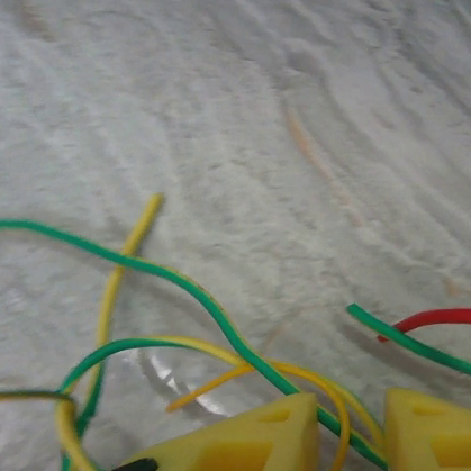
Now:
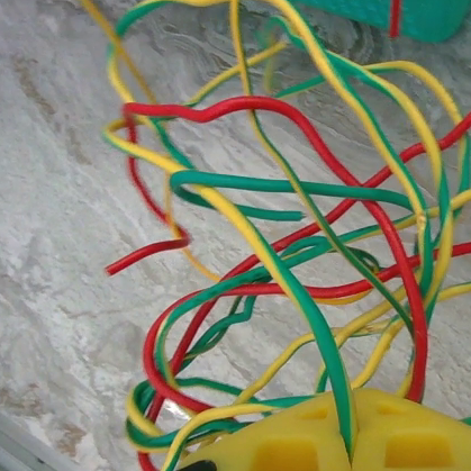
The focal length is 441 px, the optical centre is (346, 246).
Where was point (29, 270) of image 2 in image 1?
out of view
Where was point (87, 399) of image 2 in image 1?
out of view
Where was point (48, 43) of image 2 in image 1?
out of view
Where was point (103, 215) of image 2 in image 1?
[74, 166]
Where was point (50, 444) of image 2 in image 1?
out of view
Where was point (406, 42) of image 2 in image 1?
out of view
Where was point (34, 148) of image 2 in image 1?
out of view
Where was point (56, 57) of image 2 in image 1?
out of view
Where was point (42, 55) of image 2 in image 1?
out of view
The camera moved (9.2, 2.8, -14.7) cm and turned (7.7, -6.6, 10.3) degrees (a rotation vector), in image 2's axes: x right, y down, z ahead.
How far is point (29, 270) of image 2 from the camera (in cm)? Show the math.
Match in image 1: out of view, so can't triangulate
Depth by eye: about 28.8 cm
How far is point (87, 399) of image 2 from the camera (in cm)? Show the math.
Match in image 1: out of view, so can't triangulate
Depth by eye: about 26.1 cm
